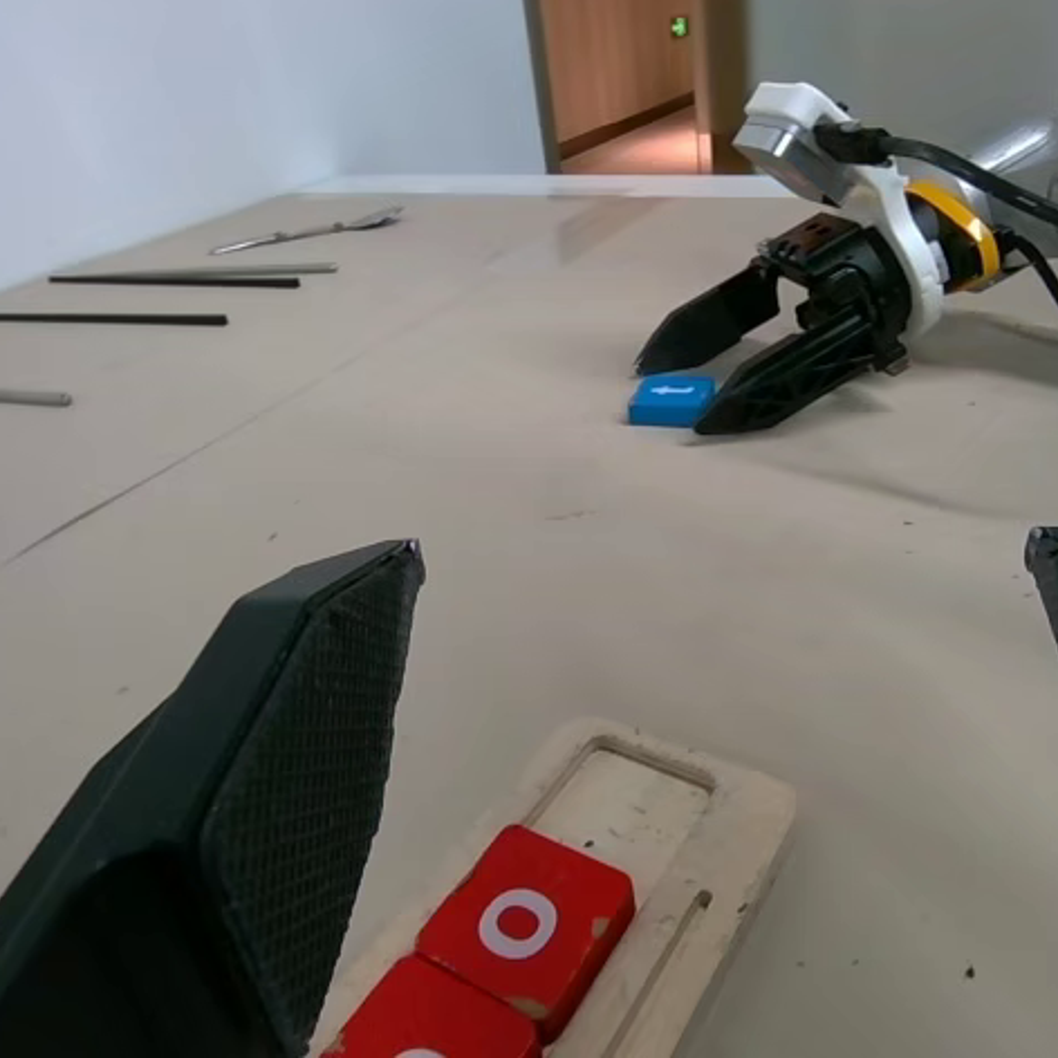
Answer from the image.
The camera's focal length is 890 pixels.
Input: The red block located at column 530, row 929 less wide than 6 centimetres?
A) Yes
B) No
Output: A
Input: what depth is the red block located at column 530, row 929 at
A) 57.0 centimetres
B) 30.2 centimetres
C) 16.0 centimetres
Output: C
